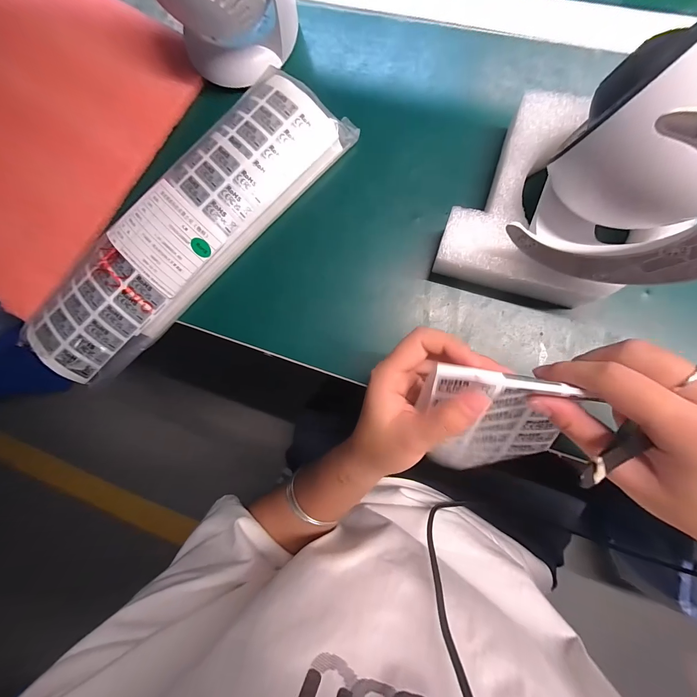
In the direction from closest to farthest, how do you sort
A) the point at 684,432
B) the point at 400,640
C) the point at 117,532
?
the point at 684,432, the point at 400,640, the point at 117,532

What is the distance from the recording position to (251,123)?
276 millimetres

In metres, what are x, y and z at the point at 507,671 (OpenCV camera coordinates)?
(0.096, 0.195, 0.185)

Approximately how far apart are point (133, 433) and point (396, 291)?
1087 millimetres

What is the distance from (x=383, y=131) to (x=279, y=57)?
129 mm

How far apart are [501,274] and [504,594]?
27.3cm

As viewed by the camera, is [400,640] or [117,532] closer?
[400,640]

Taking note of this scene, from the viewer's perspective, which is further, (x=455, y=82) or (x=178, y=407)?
(x=178, y=407)

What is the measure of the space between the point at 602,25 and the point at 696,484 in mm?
374

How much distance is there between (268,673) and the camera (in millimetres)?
165

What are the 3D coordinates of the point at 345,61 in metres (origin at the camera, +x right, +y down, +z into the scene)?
(-0.003, -0.280, 0.299)

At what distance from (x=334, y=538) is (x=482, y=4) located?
512 mm

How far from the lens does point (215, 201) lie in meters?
0.273

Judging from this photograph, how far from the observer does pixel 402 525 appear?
1.030 feet

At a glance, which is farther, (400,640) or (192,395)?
(192,395)

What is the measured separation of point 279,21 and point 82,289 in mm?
299

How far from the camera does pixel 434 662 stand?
0.621ft

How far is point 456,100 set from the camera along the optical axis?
11.05 inches

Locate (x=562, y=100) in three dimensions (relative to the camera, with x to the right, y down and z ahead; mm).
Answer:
(163, -188, 232)

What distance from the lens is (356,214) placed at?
303mm

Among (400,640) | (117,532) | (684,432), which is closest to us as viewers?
(684,432)

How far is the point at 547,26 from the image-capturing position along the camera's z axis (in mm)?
278

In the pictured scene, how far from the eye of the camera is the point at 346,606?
8.18 inches
